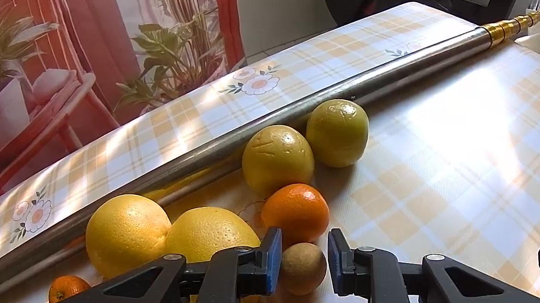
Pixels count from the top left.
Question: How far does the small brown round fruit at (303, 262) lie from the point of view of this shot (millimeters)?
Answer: Measured from the camera, the small brown round fruit at (303, 262) is 156 mm away.

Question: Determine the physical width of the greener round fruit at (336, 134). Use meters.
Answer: Side to side, the width of the greener round fruit at (336, 134) is about 0.041 m.

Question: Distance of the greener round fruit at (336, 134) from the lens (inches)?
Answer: From the viewpoint of this photo, the greener round fruit at (336, 134) is 7.9 in away.

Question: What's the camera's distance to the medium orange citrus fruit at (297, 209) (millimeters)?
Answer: The medium orange citrus fruit at (297, 209) lies at roughly 171 mm from the camera.

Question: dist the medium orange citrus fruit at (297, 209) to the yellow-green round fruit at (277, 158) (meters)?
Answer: From the medium orange citrus fruit at (297, 209) to the yellow-green round fruit at (277, 158) it is 0.033 m.

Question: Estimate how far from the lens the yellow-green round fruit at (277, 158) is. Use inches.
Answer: In this image, the depth of the yellow-green round fruit at (277, 158) is roughly 7.3 in.

